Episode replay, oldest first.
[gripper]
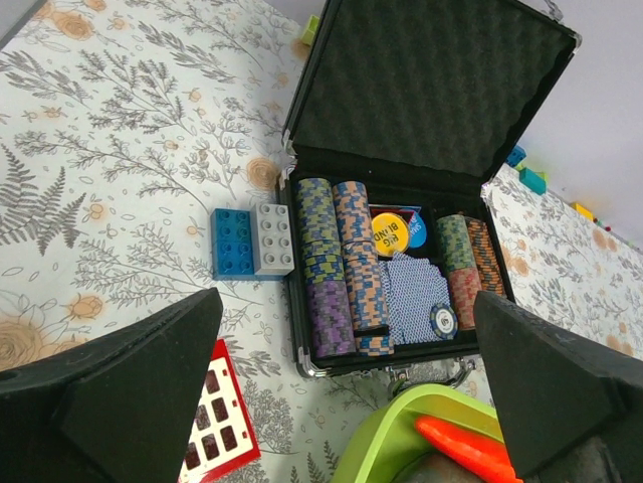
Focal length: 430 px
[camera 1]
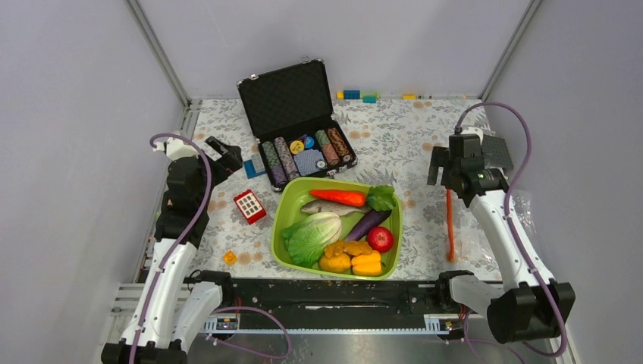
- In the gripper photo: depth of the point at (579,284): 67.2 centimeters
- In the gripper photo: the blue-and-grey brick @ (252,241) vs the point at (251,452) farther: the blue-and-grey brick @ (252,241)
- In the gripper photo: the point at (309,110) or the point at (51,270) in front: the point at (51,270)
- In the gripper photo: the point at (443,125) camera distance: 49.1 centimeters
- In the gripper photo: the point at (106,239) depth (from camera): 36.9 centimeters
